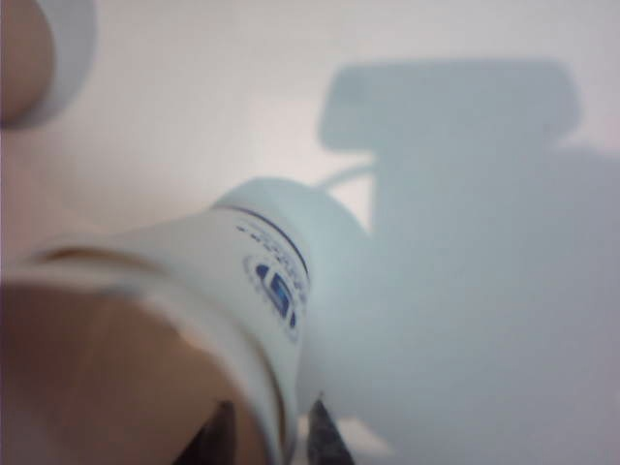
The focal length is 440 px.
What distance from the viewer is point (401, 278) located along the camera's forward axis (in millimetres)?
160

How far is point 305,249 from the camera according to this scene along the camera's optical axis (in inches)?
6.44

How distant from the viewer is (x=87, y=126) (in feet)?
0.556

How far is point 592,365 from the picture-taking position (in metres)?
0.155

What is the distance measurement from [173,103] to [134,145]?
0.076 feet

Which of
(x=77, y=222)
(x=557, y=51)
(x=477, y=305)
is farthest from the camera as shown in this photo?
(x=77, y=222)

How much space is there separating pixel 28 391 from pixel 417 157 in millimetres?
126

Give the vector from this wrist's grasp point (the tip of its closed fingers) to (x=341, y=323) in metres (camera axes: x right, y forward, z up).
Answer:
(0.019, 0.072, 0.002)

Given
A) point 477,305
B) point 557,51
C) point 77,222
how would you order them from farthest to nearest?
point 77,222 → point 477,305 → point 557,51

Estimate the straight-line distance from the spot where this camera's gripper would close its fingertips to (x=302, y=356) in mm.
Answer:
79

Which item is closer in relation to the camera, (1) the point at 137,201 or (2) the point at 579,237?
(2) the point at 579,237

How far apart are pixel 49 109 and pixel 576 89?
18.7cm

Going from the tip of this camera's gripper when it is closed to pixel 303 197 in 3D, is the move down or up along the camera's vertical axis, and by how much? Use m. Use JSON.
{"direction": "up", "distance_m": 0.050}

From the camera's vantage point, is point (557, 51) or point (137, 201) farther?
point (137, 201)

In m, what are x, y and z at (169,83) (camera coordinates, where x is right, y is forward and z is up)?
(-0.053, 0.160, 0.053)

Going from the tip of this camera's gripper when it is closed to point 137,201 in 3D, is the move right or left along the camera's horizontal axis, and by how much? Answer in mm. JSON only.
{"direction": "left", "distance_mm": 61}

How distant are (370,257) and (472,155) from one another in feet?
0.161

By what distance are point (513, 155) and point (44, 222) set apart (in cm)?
18.1

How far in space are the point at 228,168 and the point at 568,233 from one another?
12.0 cm

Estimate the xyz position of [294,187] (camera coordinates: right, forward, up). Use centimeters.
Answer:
(-0.8, 16.0, 1.6)

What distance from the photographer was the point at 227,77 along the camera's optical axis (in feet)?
0.513

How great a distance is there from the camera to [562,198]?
0.145 metres

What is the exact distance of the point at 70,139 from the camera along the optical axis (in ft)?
0.564

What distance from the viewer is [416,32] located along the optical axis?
0.143 m

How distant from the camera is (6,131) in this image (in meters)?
0.176

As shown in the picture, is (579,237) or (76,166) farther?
(76,166)

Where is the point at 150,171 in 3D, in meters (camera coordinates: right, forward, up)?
(-0.063, 0.169, 0.023)
